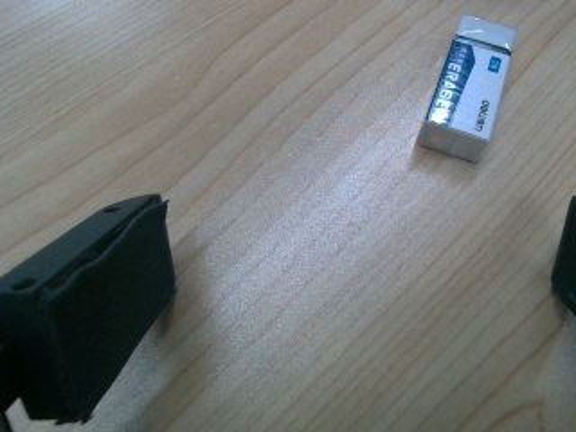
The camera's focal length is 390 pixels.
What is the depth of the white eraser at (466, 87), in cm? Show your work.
Actual span ≈ 1.7 cm
Edges: (439, 78), (499, 98)
Span in pixels = √((499 − 439)² + (98 − 78)²) = 63 px
Distance = focal length × actual span / span in pixels = 390 × 1.7 / 63 = 10.5 cm
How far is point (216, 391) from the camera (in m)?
0.086
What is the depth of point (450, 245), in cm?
10.0
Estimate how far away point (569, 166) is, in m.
0.110
